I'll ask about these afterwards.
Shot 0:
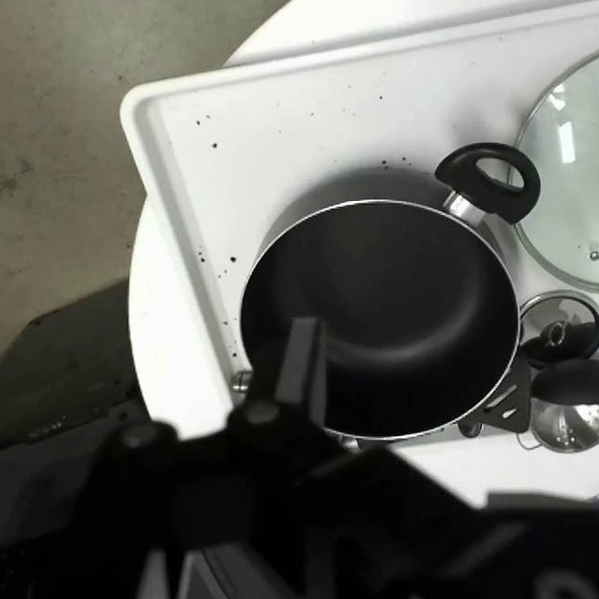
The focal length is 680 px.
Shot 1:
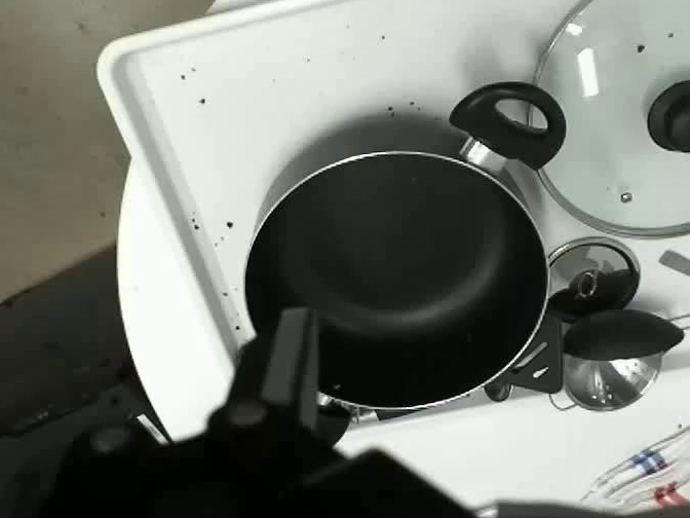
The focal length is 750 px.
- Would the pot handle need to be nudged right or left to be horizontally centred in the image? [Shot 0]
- Left.
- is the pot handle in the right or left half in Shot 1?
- Right.
